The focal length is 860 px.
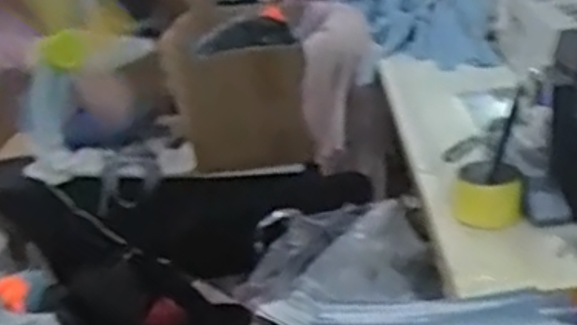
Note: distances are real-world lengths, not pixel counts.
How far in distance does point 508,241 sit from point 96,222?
1.285 m

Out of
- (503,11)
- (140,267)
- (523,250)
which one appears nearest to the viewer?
(523,250)

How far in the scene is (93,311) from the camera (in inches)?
43.47

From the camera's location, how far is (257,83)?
1.797 m

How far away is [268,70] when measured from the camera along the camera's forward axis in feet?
5.870

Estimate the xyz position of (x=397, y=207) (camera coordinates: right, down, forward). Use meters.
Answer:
(0.150, 0.061, 1.170)

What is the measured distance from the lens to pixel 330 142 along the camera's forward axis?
1829mm

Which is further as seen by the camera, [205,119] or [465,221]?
[205,119]

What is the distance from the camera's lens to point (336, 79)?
1.782 metres

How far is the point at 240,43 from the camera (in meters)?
1.855

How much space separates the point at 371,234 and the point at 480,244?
0.222 meters

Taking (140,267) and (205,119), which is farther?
(205,119)

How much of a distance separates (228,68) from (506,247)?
3.151ft

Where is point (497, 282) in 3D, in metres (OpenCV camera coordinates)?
(0.210, 0.121, 0.847)

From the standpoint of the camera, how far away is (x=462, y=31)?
1659 mm

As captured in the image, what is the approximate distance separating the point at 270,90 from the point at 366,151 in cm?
24.8

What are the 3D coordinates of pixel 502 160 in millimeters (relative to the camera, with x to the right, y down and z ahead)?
(254, -2, 1003)

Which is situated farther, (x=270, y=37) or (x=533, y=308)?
(x=270, y=37)

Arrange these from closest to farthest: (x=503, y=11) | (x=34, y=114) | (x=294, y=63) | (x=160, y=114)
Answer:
1. (x=503, y=11)
2. (x=294, y=63)
3. (x=34, y=114)
4. (x=160, y=114)

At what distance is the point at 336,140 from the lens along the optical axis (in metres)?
1.829

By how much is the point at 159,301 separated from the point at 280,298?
0.167m

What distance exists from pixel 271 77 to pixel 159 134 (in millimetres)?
534

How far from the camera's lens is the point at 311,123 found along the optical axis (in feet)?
6.025
